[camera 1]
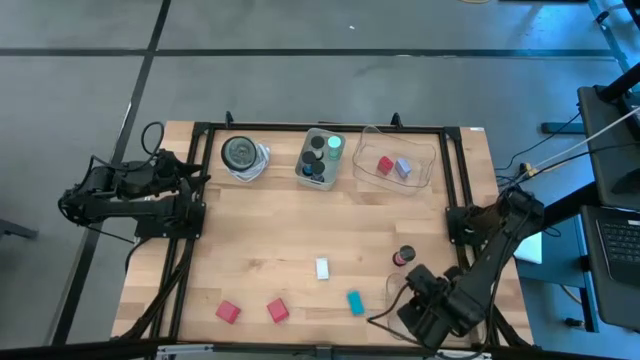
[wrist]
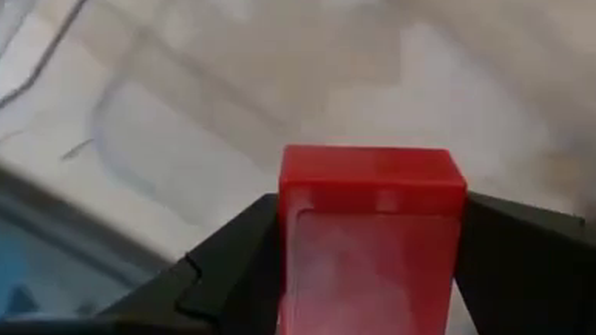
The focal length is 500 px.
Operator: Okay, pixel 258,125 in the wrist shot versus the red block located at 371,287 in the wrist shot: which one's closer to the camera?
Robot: The red block located at 371,287 in the wrist shot
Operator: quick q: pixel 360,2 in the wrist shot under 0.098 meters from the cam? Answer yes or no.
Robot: No
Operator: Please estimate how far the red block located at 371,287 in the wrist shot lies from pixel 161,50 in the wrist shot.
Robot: 0.167 meters
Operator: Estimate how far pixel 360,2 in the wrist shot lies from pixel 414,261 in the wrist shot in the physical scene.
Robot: 0.154 meters
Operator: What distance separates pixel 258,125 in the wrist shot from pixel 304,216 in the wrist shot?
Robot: 0.150 meters
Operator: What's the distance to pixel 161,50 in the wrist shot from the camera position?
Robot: 0.227 meters
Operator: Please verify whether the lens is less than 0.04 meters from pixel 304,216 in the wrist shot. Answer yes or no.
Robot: No
